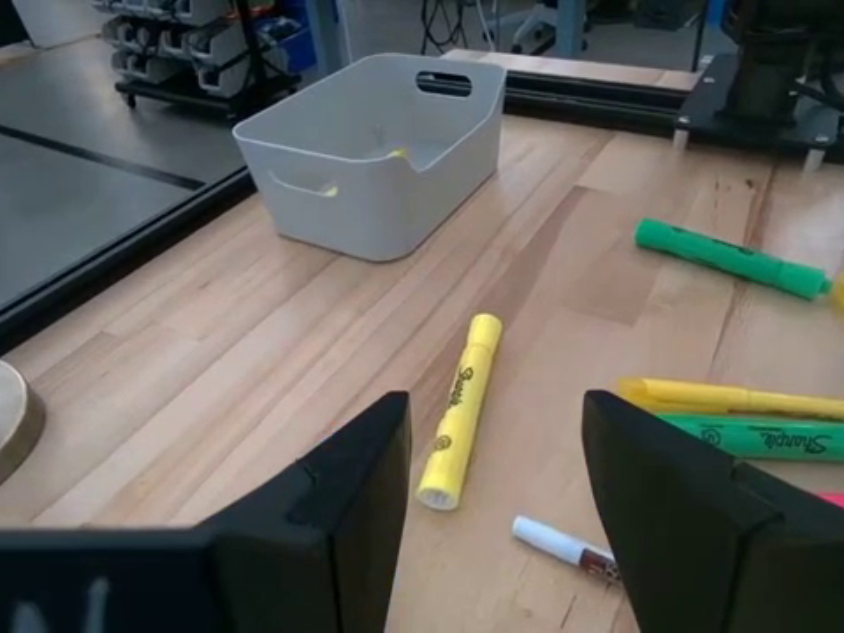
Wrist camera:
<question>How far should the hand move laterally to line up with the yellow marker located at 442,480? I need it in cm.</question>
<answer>Left 1.4 cm.</answer>
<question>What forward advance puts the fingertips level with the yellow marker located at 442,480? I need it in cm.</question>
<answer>11.4 cm.</answer>
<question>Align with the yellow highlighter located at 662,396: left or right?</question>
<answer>Right.</answer>
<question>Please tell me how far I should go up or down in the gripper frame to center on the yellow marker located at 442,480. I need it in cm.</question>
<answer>Down 9.5 cm.</answer>
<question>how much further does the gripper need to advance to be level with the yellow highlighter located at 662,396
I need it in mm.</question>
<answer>159 mm.</answer>
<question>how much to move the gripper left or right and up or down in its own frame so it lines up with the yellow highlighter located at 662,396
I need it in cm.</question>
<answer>Right 9.6 cm / down 7.7 cm.</answer>
